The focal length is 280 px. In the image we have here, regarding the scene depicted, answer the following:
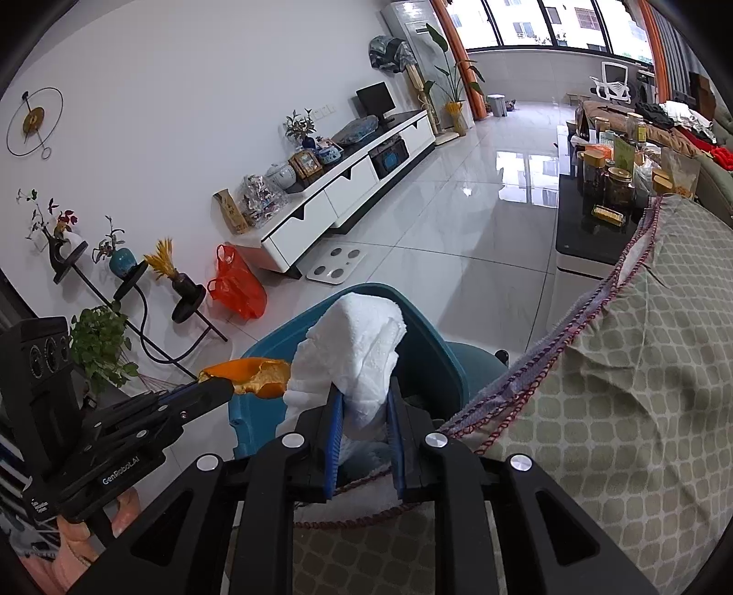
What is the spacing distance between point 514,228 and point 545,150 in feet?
3.919

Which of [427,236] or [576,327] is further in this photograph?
[427,236]

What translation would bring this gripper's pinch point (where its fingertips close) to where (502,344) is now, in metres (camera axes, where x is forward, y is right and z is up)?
(0.716, 0.462, -0.060)

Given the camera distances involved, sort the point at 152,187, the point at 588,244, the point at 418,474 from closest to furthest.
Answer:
the point at 418,474 < the point at 588,244 < the point at 152,187

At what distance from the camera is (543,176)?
4.486ft

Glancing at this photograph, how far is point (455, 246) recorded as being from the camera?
1.245 meters

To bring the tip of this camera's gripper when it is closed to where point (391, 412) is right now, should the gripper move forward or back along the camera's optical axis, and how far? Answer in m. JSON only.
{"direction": "back", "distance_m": 0.040}

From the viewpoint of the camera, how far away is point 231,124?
1.207 m

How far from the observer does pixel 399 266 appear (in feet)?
4.224

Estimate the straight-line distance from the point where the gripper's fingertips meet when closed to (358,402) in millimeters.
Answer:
35

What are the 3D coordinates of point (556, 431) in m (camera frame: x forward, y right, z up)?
(0.081, 0.074, -0.044)

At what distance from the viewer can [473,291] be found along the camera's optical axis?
103.3 cm

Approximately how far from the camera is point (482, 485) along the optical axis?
58mm

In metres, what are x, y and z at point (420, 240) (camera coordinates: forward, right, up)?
(1.366, 0.294, 0.379)

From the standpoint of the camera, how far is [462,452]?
68 mm

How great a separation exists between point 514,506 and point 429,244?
1360 millimetres

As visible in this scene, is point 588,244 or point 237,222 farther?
point 237,222

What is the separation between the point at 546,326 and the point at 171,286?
1631mm

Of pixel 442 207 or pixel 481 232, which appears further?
pixel 442 207

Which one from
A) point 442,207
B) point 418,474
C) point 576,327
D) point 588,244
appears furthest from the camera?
point 442,207

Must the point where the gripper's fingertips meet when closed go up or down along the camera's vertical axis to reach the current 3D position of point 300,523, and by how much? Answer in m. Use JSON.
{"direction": "down", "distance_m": 0.057}

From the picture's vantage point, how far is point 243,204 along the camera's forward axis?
4.535 ft

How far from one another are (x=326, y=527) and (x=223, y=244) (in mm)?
1572

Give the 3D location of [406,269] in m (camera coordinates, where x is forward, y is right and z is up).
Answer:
(1.254, 0.199, 0.208)

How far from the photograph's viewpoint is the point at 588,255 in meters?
0.476

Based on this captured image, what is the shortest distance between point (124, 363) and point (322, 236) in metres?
1.355

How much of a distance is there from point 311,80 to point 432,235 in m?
1.461
